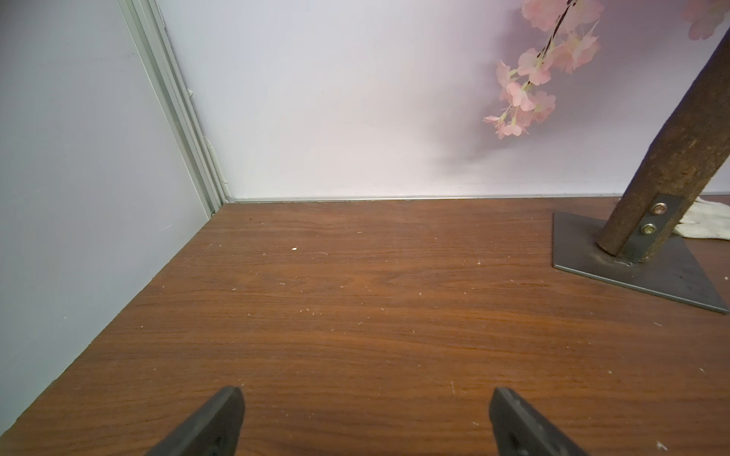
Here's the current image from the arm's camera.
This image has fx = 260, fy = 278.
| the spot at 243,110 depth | 16.1 in |
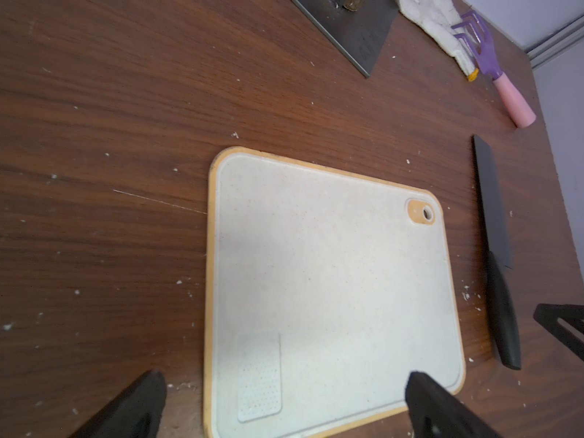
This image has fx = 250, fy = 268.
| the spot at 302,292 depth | 7.3 in |
